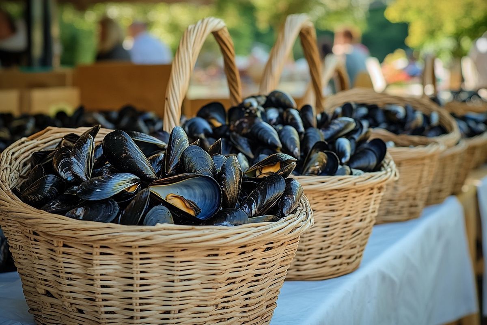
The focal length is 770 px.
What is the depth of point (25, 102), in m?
2.20
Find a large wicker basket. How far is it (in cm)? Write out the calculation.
Position in the image: (328, 193)
Endpoints: (293, 14), (348, 271)
Span in the image = √((348 - 293)² + (271 - 14)²) = 263 px
True span ≈ 38.4 cm
Depth = focal length × true span / span in the image = 770 × 38.4 / 263 = 112.4 cm
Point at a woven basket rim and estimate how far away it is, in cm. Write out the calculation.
Position in the image: (413, 100)
Endpoints: (328, 97), (459, 130)
Span in the image = √((459 - 328)² + (130 - 97)²) = 135 px
True span ≈ 30.2 cm
Depth = focal length × true span / span in the image = 770 × 30.2 / 135 = 172.3 cm
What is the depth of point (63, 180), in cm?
92.5
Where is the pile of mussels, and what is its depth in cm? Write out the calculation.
Position in the image: (154, 183)
Endpoints: (29, 173), (302, 193)
Span in the image = √((302 - 29)² + (193 - 173)²) = 274 px
True span ≈ 32.5 cm
Depth = focal length × true span / span in the image = 770 × 32.5 / 274 = 91.3 cm
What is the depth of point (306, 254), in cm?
111.2
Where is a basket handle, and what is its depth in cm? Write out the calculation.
Position in the image: (189, 63)
Endpoints: (163, 128), (223, 21)
Span in the image = √((223 - 163)² + (128 - 21)²) = 123 px
True span ≈ 18.7 cm
Depth = focal length × true span / span in the image = 770 × 18.7 / 123 = 117.1 cm
